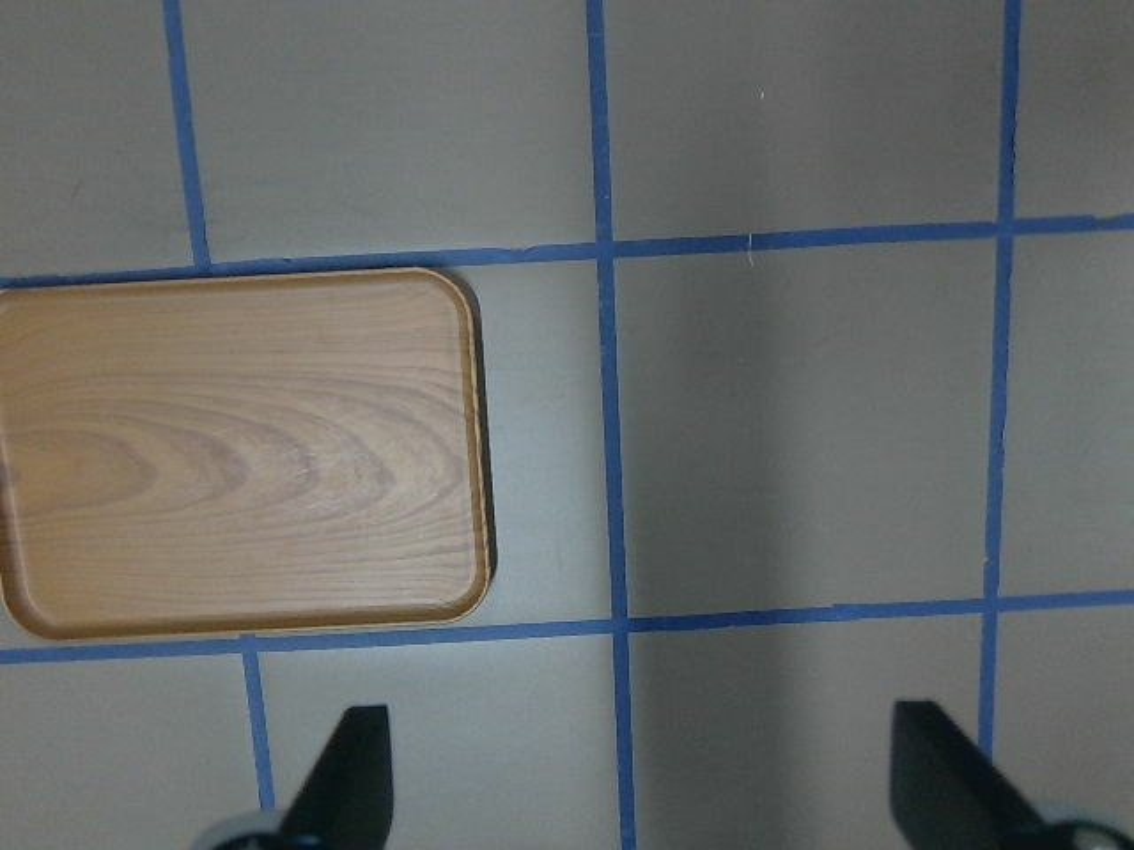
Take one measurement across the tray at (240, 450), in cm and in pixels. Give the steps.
Physical span ~ 22.7 cm
Edges: (233, 278), (251, 631)
Span in pixels = sqrt((251 - 233)**2 + (631 - 278)**2) = 353 px
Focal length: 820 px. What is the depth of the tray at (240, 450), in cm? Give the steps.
Distance from the camera = focal length * physical span / span in pixels = 820 * 22.7 / 353 = 52.7 cm
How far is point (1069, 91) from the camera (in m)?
0.482
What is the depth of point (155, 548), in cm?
52.3
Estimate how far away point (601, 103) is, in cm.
48.2
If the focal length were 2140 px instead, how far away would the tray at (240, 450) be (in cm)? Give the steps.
Distance from the camera = focal length * physical span / span in pixels = 2140 * 22.7 / 353 = 137.6 cm
